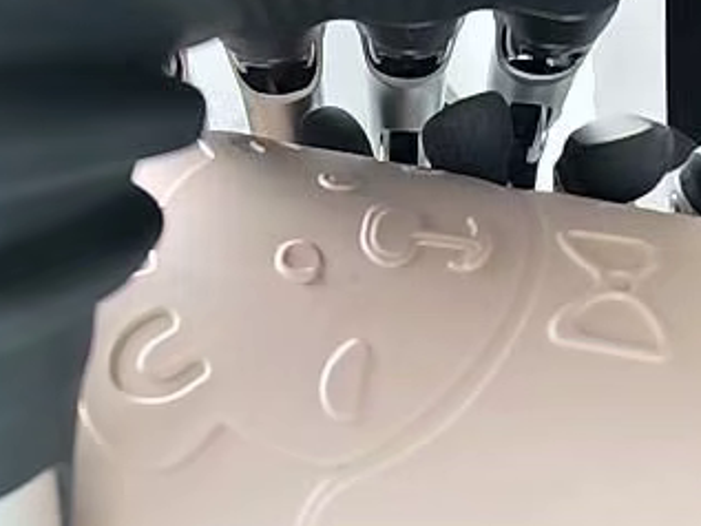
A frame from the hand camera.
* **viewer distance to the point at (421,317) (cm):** 9.4
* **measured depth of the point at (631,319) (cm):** 9.4
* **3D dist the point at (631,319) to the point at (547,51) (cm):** 5.4
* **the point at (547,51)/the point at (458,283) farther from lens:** point at (547,51)
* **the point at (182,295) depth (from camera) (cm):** 9.2
